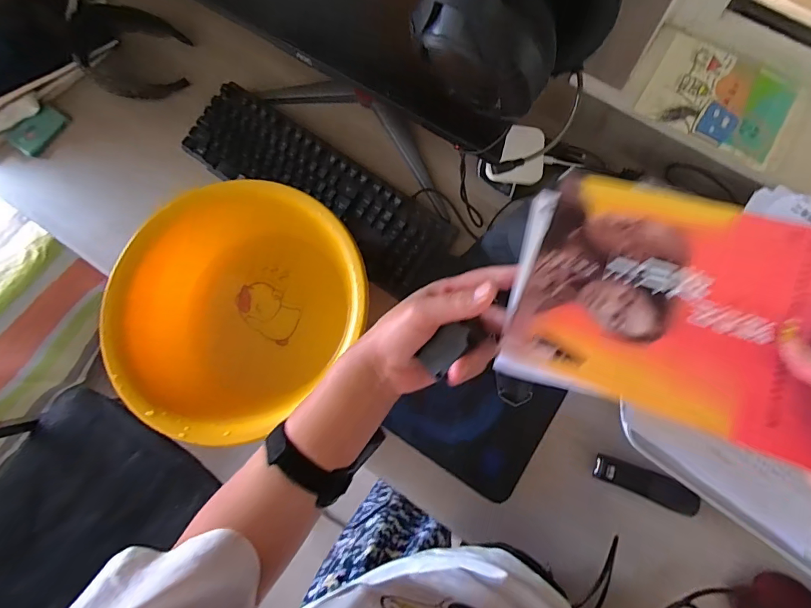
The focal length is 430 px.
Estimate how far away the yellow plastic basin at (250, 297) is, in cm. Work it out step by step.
Edge pixels: (99, 314), (367, 314)
True span ≈ 35.2 cm
Span in pixels = 367 − 99 = 268 px
Depth = focal length × true span ÷ span in pixels = 430 × 35.2 ÷ 268 = 56.5 cm
